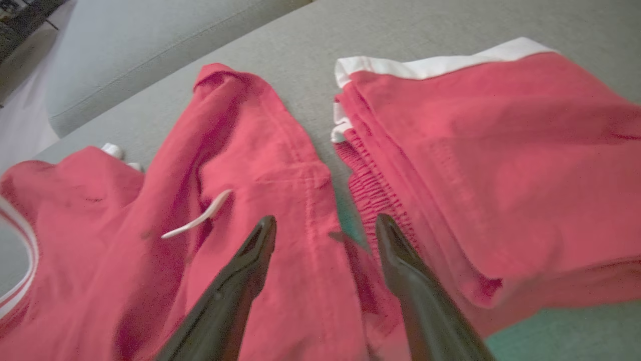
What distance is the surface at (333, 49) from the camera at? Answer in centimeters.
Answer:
about 22.3 cm
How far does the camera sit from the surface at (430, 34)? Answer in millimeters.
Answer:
about 202 mm
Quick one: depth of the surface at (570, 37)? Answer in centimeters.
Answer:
about 17.2 cm
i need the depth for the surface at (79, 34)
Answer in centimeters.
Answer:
about 46.7 cm
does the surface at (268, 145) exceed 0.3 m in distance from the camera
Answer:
no
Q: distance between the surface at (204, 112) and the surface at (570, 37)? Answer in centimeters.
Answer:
about 27.6 cm
